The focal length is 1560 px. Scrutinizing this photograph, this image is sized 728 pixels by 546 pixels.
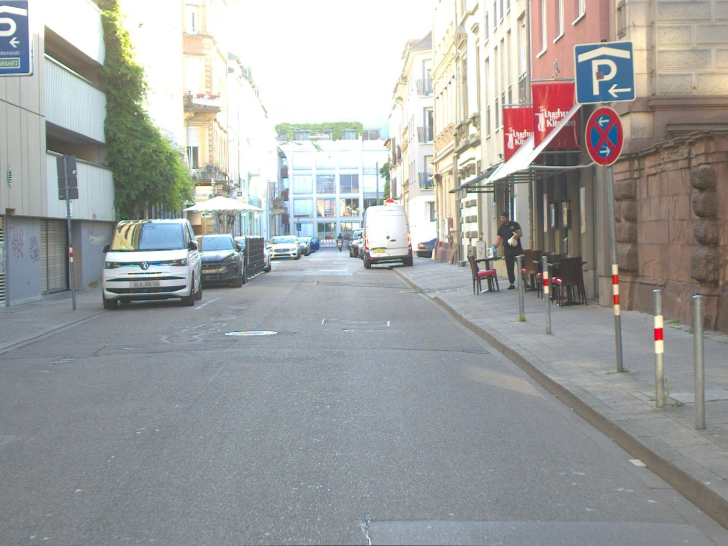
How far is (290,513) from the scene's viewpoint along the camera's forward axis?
837 centimetres

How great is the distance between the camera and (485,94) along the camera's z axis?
52.8 meters

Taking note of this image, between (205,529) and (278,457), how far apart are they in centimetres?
245

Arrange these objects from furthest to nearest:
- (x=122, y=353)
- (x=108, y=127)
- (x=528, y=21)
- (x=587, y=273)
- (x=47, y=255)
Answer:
(x=108, y=127) > (x=528, y=21) > (x=47, y=255) > (x=587, y=273) > (x=122, y=353)

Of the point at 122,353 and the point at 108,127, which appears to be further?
the point at 108,127

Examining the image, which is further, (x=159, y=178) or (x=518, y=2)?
(x=159, y=178)

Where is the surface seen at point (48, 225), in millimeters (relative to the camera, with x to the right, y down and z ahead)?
(-7517, -1120, 37074)

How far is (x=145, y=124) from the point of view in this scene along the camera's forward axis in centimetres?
4933

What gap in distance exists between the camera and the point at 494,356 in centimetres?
1867

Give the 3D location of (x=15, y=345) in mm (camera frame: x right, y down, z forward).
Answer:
(-4951, 1021, 22151)

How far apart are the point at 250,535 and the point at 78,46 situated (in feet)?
130

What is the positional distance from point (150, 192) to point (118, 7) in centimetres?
583

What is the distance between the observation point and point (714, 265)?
19285 mm

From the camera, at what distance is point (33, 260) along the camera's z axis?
1400 inches

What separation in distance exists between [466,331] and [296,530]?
1523 centimetres

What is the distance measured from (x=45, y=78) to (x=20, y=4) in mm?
5653

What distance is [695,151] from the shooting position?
68.6ft

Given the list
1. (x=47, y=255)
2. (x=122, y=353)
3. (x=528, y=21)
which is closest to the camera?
(x=122, y=353)

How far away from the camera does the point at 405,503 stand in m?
8.73

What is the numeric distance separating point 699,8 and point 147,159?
27800 millimetres

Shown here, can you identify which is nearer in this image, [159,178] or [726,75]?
[726,75]

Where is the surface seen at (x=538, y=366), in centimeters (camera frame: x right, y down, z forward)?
(196, 105, 1757)

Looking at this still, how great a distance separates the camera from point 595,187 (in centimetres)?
3001
